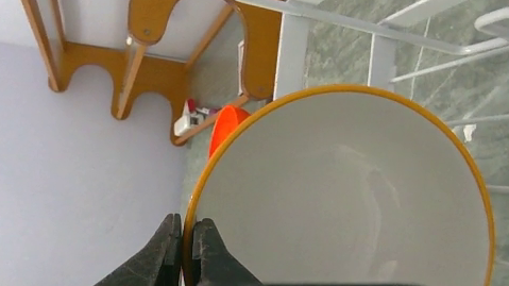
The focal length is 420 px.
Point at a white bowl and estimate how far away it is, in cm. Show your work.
Pixel: (341, 185)
Edges: (210, 158), (493, 228)
Apparent span = sqrt((493 - 210)**2 + (228 - 158)**2) = 292 px
Actual span ~ 10.6 cm
Distance = focal length * actual span / apparent span = 420 * 10.6 / 292 = 15.2 cm
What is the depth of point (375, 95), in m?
0.146
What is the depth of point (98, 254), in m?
0.930
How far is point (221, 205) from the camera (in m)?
0.152
